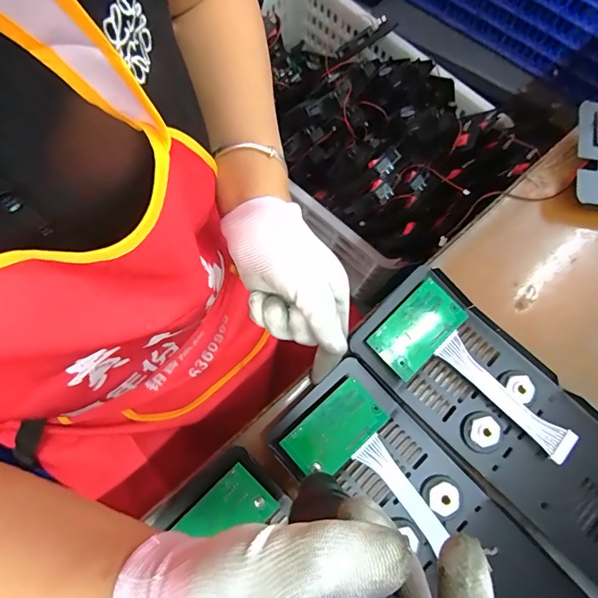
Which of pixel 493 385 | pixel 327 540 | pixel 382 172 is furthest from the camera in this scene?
pixel 382 172

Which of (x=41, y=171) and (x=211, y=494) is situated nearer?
(x=41, y=171)

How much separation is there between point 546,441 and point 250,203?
0.280m

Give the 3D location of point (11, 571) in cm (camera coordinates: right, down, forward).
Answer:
(-13.6, 12.9, 19.8)

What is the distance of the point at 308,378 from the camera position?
0.344 meters

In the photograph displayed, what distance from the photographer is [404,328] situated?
0.328m

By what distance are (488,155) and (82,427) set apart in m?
0.798

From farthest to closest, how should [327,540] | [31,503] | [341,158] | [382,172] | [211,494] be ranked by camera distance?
[341,158] → [382,172] → [211,494] → [31,503] → [327,540]

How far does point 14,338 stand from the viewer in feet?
0.712

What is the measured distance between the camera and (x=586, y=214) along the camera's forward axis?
37.2cm

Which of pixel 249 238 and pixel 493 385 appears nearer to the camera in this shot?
pixel 249 238

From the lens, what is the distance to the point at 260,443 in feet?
1.081

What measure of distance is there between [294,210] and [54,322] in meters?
0.166

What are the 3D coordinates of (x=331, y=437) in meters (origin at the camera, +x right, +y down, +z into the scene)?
(0.024, 0.103, 0.310)

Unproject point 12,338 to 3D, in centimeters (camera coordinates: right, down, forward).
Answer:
(-14.8, 2.0, 21.6)

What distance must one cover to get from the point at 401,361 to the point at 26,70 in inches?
11.08

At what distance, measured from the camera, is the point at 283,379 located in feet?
1.619

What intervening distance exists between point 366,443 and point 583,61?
1.163 meters

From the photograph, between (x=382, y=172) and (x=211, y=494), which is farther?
(x=382, y=172)

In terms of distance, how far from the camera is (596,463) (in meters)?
0.327

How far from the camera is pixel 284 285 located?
0.288 metres

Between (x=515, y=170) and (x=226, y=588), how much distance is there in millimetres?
827

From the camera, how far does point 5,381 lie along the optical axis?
0.236 metres
